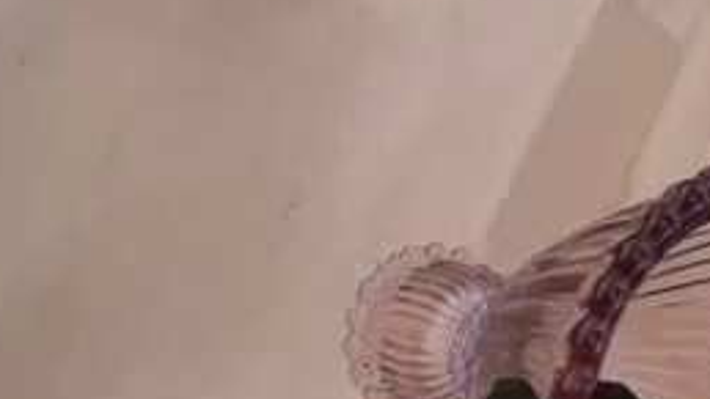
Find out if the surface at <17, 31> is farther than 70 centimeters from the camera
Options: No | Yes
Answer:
No
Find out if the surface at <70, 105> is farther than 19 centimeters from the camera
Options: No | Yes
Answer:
Yes
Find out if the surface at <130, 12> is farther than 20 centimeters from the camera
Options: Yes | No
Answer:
Yes
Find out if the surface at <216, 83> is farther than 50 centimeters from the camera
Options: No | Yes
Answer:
No
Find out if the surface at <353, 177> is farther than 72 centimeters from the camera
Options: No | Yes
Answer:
No
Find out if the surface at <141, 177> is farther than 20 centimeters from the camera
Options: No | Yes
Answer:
Yes
